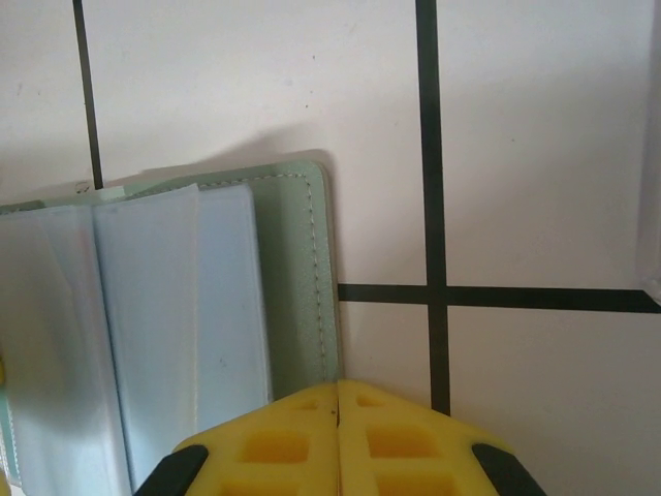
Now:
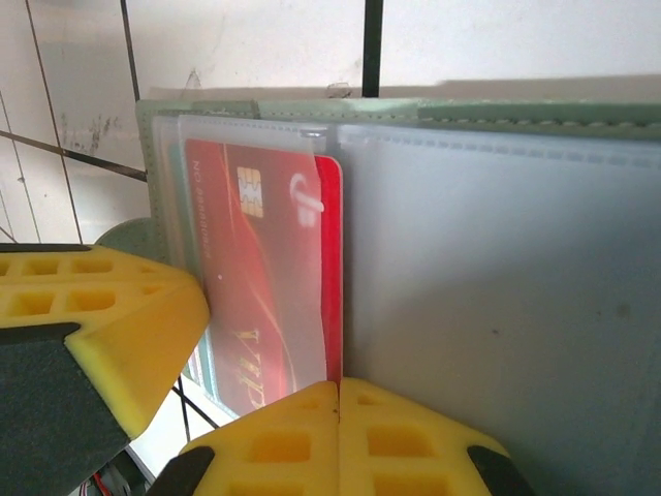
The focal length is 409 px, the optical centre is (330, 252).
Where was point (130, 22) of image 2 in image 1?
out of view
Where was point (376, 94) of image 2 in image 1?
[102, 186]
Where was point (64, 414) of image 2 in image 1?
out of view
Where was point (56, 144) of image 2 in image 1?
out of view
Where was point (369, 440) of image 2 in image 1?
on the gripper
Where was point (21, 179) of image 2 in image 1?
out of view
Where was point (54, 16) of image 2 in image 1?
out of view
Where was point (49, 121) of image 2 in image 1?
out of view
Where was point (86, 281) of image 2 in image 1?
out of view
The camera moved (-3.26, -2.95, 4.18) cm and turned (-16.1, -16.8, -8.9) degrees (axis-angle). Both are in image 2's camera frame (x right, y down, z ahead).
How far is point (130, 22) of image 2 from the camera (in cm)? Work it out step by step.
Same point in image 1: out of view, so can't triangulate
Depth by eye ≈ 12.9 cm
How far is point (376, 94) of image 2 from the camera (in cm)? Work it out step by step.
Same point in image 1: (102, 186)
Lens distortion: small
Without the rotation = (102, 186) rotated by (16.1, 16.8, 8.9) degrees = (248, 47)
Disparity in x = 248 − 376 = -128 px
Pixels from centre = 248 − 330 = -82 px
Depth = (focal length × move right − pixels from centre × move ahead) / disparity = (409 × (-3.26) − (-82) × 4.18) / (-128) = (-1333.34 − (-342.76)) / (-128) = -990.58 / (-128) = 7.7 cm
